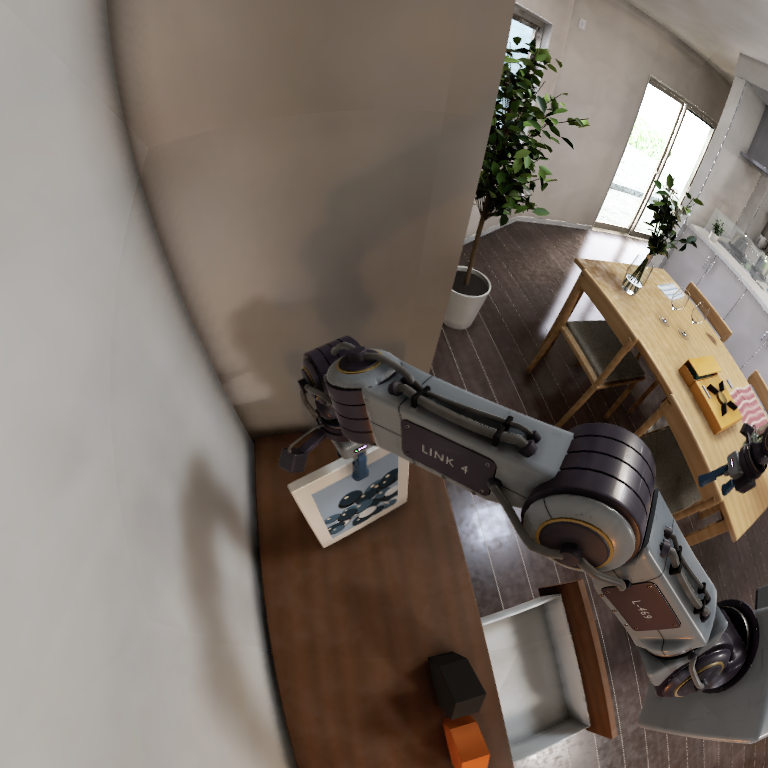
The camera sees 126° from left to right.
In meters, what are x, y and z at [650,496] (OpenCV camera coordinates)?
(0.171, 0.072, 0.170)

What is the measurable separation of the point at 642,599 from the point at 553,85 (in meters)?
3.446

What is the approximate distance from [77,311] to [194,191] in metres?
0.205

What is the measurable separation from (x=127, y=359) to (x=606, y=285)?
1.810m

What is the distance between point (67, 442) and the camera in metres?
0.177

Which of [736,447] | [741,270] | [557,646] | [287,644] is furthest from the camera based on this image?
[741,270]

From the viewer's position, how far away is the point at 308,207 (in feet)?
1.232

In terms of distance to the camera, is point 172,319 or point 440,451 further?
point 172,319

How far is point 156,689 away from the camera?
0.177m

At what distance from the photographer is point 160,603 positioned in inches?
9.74

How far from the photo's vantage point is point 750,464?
13.87 inches

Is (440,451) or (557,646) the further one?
(557,646)

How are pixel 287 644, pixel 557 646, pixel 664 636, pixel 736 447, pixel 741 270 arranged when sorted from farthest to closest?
pixel 741 270 → pixel 736 447 → pixel 557 646 → pixel 287 644 → pixel 664 636

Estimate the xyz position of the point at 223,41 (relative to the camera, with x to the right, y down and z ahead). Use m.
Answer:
(-0.153, -0.326, 0.190)

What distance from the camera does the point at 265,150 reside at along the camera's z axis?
11.96 inches

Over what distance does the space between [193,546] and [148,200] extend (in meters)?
0.429

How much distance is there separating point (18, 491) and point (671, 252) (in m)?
4.010

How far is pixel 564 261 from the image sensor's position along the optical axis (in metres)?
2.784

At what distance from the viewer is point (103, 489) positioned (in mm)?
213

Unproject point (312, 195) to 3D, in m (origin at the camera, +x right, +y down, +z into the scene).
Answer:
(-0.084, -0.222, 0.363)

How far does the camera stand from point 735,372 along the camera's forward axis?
1181 mm

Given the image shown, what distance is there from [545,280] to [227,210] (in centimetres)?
274.2

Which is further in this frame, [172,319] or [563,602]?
[563,602]
